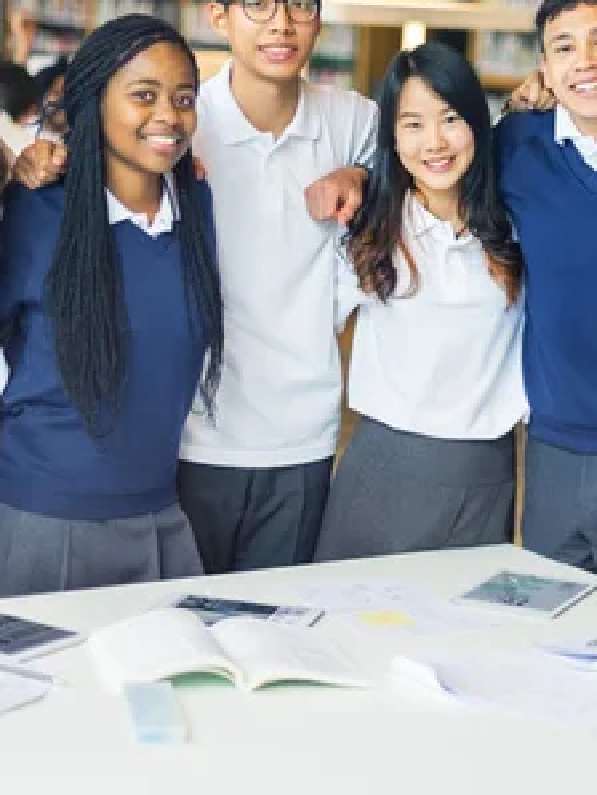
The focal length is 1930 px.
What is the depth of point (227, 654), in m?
2.322
